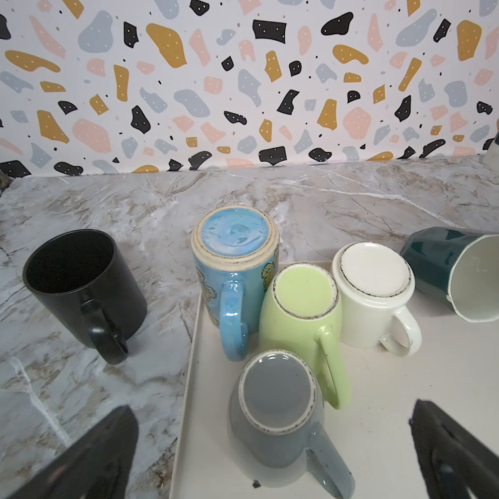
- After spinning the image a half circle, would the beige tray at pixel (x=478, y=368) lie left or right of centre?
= left
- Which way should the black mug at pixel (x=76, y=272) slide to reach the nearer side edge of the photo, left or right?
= left
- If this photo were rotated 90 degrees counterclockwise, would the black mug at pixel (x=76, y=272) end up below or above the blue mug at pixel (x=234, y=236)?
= below
